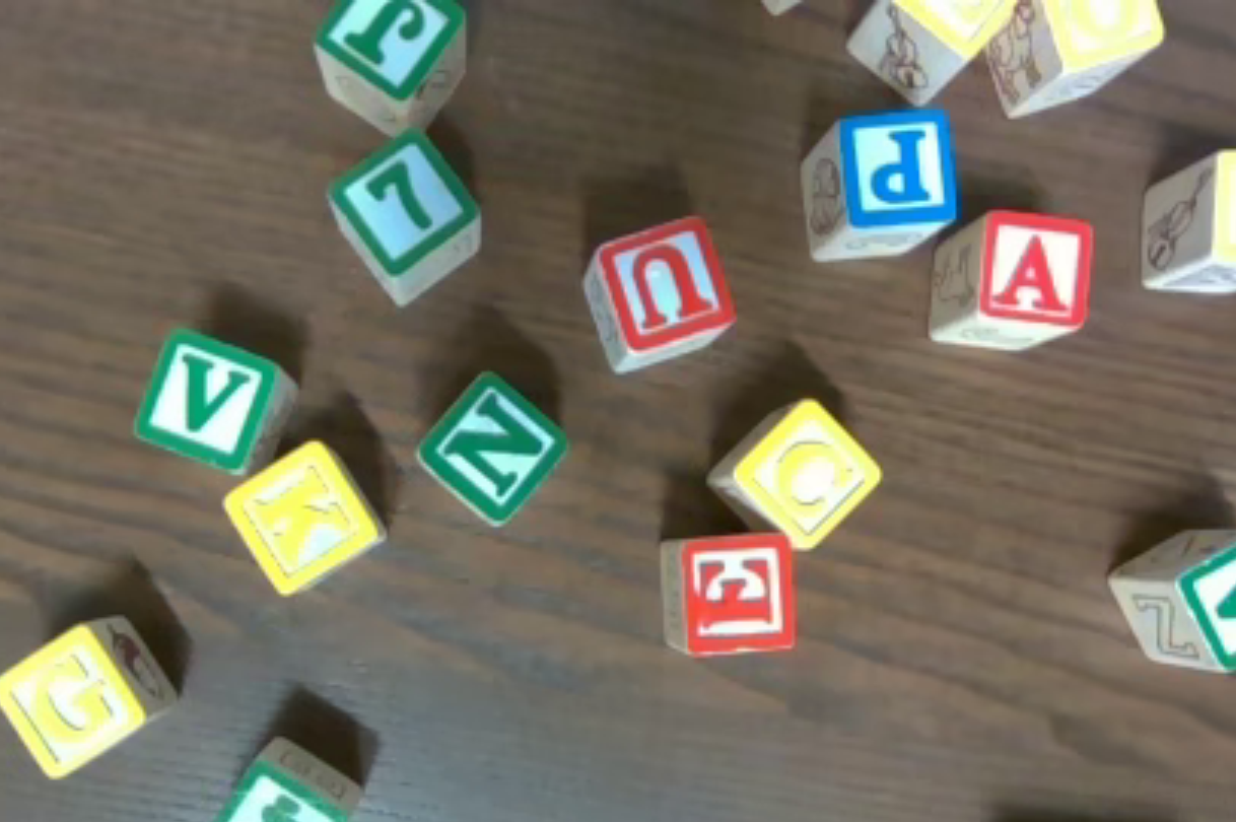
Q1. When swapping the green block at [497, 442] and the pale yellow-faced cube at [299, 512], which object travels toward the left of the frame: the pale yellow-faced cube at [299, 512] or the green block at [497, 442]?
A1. the green block

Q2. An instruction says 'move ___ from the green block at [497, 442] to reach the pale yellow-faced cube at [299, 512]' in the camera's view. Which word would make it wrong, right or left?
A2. right

